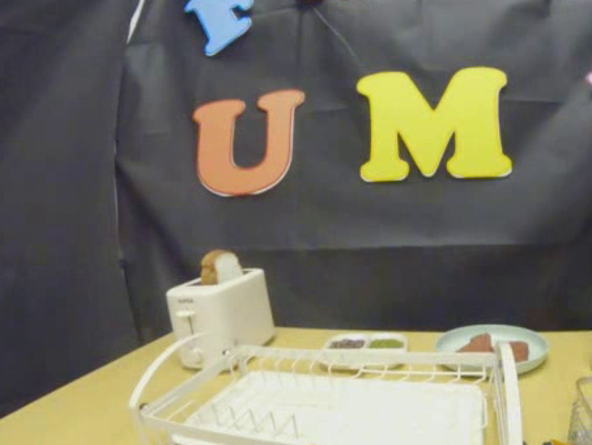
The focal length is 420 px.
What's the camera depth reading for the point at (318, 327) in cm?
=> roughly 103.2 cm
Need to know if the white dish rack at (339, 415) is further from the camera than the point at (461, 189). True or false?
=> false
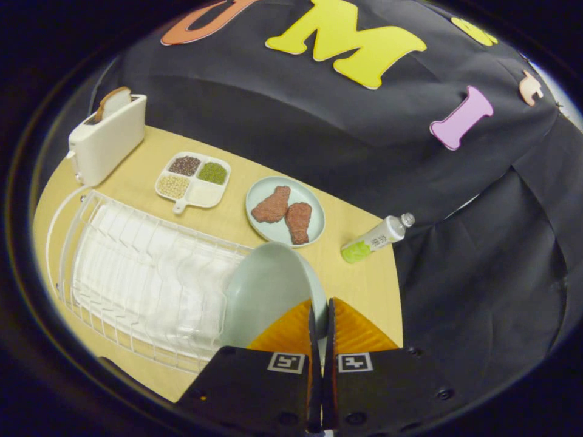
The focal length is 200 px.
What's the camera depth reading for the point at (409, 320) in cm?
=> roughly 73.6 cm
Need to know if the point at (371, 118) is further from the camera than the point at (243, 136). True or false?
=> false
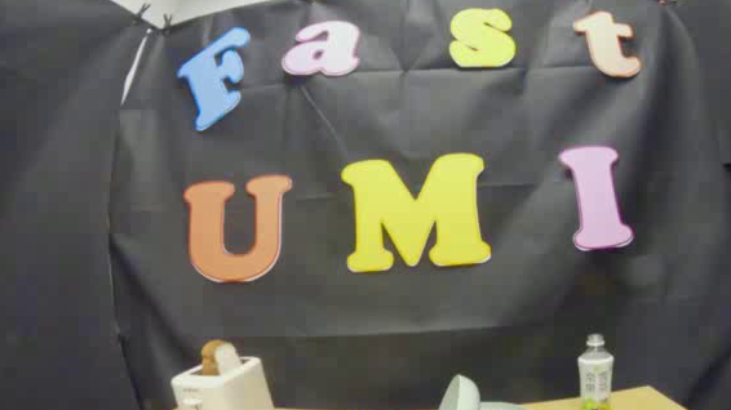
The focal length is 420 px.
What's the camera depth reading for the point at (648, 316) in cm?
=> roughly 81.5 cm
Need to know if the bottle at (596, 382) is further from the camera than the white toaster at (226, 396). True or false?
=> false
